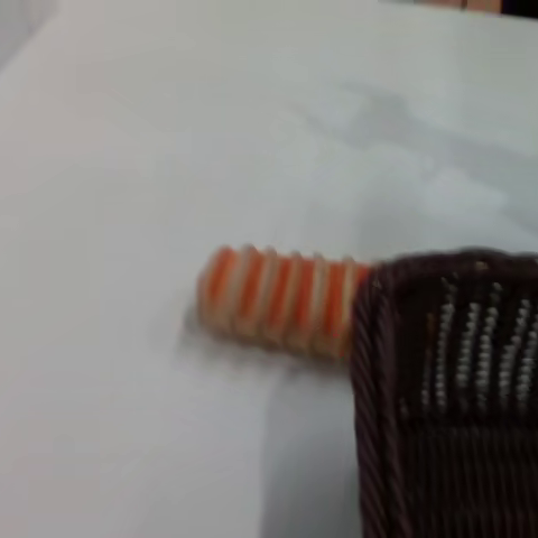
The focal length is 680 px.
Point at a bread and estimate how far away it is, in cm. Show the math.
Position in the image: (279, 298)
Edges: (268, 348), (288, 255)
Size in the image = sqrt((288 - 268)**2 + (348 - 255)**2) = 95 px
Actual size ~ 5.7 cm
Depth = focal length * actual size / size in the image = 680 * 5.7 / 95 = 40.8 cm
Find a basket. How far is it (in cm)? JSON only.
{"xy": [508, 392], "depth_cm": 38.1}
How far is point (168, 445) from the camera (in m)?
0.355
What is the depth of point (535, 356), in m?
0.370
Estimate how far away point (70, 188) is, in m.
0.485
